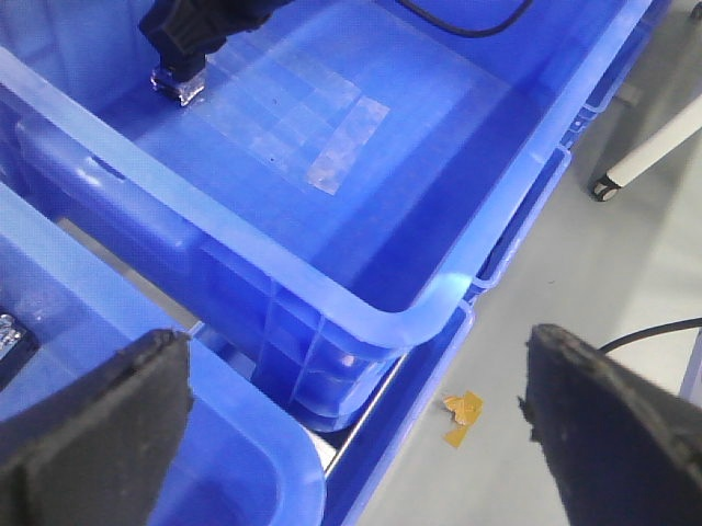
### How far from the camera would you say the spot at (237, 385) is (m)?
It's about 0.211 m away.

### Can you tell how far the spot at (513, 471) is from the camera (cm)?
About 123.1 cm from the camera.

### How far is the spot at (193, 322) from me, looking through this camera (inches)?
That's 15.5 in.

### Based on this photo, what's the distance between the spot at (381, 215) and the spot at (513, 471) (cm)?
Best guess: 99.0 cm.

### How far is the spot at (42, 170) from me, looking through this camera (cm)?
Close to 28.4 cm.

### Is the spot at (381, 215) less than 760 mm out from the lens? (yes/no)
Yes.

